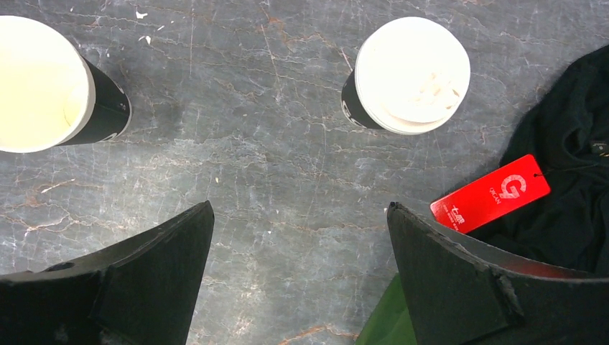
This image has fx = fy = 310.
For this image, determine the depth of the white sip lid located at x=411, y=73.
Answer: Approx. 23.1 cm
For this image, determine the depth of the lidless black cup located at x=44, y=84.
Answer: Approx. 26.0 cm
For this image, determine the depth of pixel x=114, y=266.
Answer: Approx. 7.5 cm
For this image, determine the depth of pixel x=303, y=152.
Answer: Approx. 34.1 cm
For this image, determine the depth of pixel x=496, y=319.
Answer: Approx. 6.7 cm
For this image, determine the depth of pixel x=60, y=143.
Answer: Approx. 21.9 cm
